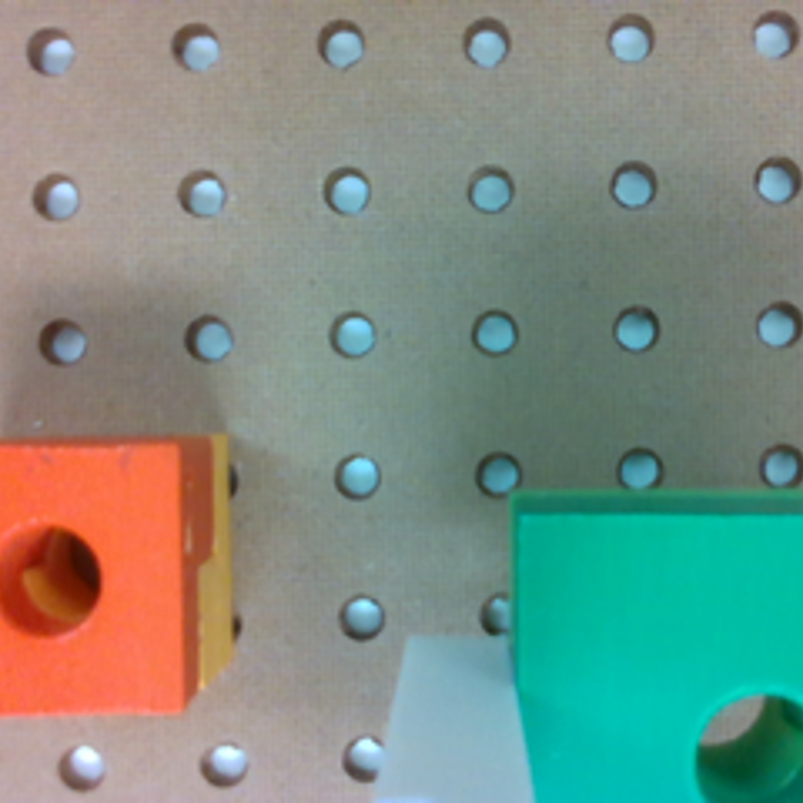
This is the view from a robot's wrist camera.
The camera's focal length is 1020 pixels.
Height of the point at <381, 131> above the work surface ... 0.0 cm
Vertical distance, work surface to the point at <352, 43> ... 0.0 cm
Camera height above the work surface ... 18.3 cm
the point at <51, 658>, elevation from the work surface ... 3.1 cm
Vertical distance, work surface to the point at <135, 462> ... 3.1 cm
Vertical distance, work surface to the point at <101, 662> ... 3.1 cm
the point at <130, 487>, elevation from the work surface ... 3.1 cm
